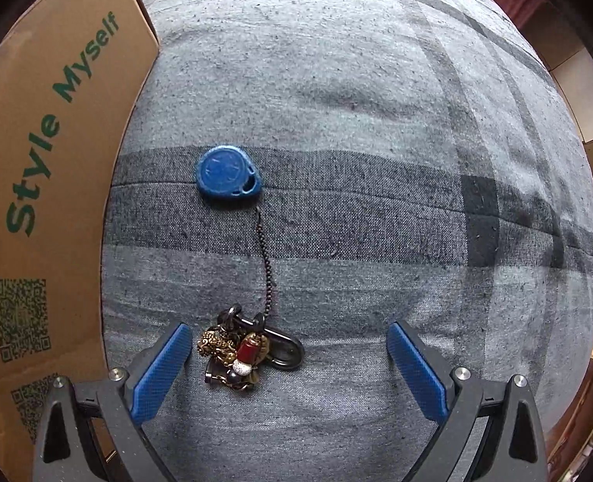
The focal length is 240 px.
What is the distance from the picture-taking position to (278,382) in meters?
0.103

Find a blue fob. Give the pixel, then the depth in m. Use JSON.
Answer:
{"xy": [229, 176], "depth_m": 0.104}

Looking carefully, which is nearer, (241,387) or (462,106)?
(241,387)

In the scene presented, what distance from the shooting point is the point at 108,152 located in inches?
3.87

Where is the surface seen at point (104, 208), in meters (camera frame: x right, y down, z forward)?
(-0.108, -0.020, 0.103)

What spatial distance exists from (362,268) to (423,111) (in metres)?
0.107

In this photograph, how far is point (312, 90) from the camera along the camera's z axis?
0.384ft

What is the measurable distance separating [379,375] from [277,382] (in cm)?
5.2

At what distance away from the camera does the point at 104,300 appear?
9.9 cm

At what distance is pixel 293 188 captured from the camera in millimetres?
111

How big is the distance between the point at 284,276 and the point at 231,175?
0.052 metres

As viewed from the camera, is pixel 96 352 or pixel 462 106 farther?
pixel 462 106

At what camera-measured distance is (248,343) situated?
9.6 cm

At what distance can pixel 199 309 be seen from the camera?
104 mm

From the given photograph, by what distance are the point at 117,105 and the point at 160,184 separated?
65mm

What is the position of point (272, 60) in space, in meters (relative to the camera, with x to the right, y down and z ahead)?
(-0.014, -0.114, 0.118)

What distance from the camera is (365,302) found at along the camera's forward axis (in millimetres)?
107
